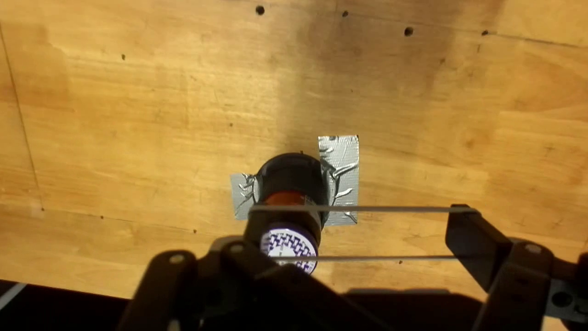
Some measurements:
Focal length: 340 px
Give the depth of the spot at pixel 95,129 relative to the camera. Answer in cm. Somewhere near 43.0 centimetres.
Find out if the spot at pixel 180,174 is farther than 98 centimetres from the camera no
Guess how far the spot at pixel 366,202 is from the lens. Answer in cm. The spot at pixel 366,202 sits about 44.7 centimetres away.
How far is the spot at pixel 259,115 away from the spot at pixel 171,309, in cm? 33.5 centimetres
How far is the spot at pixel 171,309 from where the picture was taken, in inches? It's 3.4 inches away.
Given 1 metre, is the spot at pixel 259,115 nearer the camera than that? yes
